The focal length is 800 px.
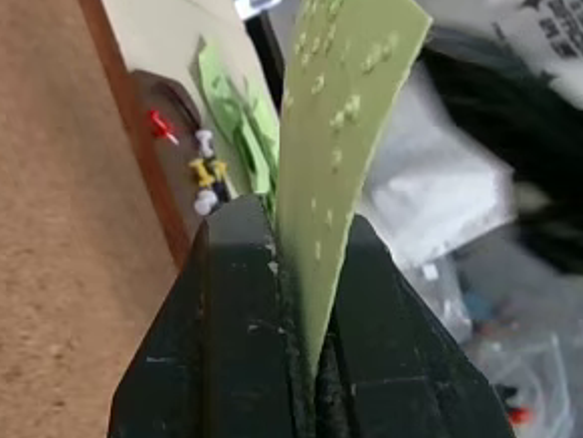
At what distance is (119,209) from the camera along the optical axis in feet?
0.877

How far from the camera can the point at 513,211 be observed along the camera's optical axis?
0.876 feet

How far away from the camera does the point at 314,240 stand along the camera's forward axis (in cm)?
7.5

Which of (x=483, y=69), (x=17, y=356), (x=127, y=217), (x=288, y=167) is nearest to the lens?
(x=288, y=167)

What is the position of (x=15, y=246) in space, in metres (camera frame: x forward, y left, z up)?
(0.197, 0.071, -0.007)

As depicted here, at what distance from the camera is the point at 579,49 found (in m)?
0.869

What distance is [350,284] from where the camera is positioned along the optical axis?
7.5 centimetres

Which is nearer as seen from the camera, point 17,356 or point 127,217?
point 17,356

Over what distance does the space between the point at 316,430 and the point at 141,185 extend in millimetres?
240

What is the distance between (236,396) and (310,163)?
0.087ft

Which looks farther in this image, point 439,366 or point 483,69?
point 483,69

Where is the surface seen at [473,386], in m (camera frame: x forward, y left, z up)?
(0.070, -0.015, -0.014)

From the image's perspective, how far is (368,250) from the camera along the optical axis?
0.259ft

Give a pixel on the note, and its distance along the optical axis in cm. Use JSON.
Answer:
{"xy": [342, 101], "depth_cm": 7.5}

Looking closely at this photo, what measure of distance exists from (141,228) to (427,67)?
0.113m

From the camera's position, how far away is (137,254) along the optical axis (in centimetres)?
26.9

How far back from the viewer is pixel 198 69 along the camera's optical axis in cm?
46.1

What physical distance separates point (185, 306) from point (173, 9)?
410 millimetres
